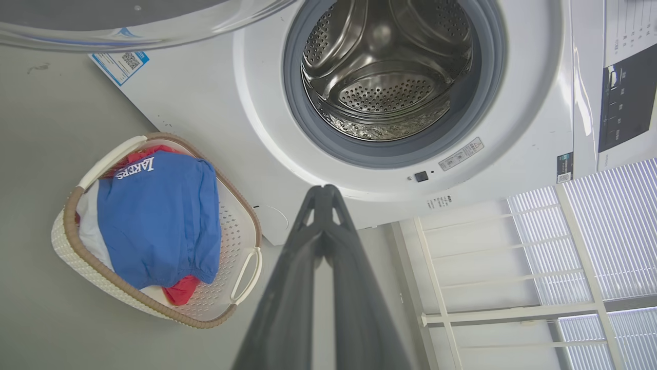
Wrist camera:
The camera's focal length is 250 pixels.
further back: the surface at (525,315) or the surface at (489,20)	The surface at (525,315).
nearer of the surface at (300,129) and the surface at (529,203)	The surface at (300,129).
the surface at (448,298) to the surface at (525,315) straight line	0.42 m.
